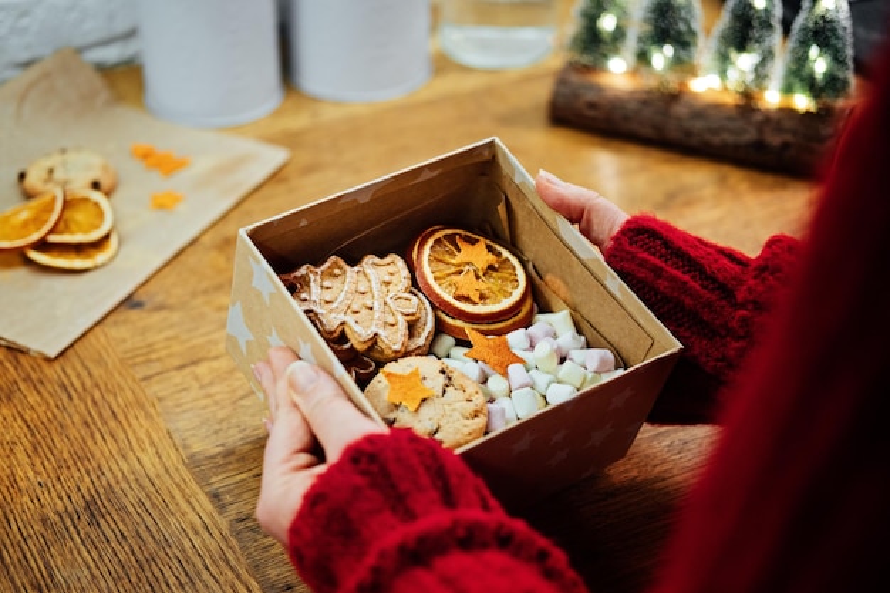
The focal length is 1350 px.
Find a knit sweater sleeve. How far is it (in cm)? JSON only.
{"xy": [700, 305], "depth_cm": 65.3}
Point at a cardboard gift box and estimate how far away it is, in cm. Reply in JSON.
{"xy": [550, 275], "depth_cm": 70.6}
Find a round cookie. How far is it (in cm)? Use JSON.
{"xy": [435, 410], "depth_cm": 62.8}
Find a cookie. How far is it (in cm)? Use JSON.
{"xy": [366, 305], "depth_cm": 67.7}
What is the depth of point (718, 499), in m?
0.436
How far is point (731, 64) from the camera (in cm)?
93.9
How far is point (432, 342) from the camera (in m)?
0.693
